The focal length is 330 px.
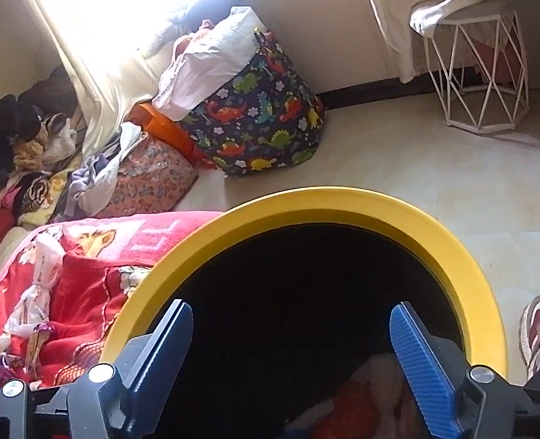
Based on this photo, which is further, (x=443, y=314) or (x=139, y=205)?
(x=139, y=205)

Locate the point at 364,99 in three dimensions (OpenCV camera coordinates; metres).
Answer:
(0.410, -0.531, 1.361)

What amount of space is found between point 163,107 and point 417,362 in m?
1.20

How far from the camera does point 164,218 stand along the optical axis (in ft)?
1.39

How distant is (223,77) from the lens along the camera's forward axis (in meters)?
1.04

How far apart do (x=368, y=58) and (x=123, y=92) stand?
128.3cm

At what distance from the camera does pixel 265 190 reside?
1.30 m

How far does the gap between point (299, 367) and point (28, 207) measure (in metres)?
1.77

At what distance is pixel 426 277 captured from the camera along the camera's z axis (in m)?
0.19

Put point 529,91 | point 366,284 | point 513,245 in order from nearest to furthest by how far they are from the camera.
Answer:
point 366,284, point 513,245, point 529,91

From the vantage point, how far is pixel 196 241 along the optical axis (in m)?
0.28

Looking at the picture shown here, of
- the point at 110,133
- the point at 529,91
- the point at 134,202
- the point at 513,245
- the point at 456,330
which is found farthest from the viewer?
the point at 110,133

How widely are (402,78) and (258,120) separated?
1.836 ft

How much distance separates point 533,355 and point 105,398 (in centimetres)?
62.1

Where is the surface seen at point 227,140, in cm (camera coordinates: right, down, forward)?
(-16.1, -29.9, 123.0)

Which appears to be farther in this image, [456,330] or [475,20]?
[475,20]

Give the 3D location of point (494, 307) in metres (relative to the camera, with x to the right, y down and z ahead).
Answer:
(0.109, 0.043, 0.131)

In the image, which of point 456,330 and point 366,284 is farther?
point 366,284

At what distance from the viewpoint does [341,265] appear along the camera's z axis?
0.856 ft

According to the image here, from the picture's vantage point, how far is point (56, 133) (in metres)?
1.53

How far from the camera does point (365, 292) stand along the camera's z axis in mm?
260

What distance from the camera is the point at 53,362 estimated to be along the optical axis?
303mm

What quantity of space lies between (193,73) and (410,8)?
0.76 metres
